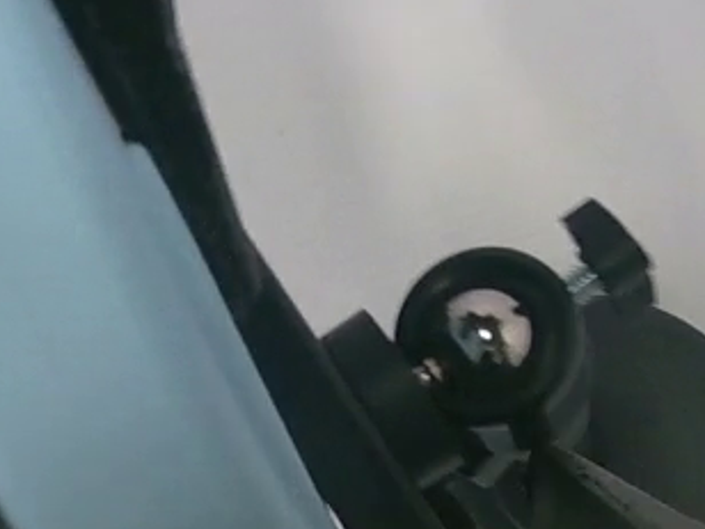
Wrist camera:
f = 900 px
which is deeper point 367,362 or point 257,76
point 257,76
Which is the more faraway one, point 296,246 or point 161,390?
point 296,246
How far is it from point 616,67 over to point 454,218? (in centimeters) No need to be exact.
8
distance camera point 616,67
(in centimeters) No need to be exact.
33
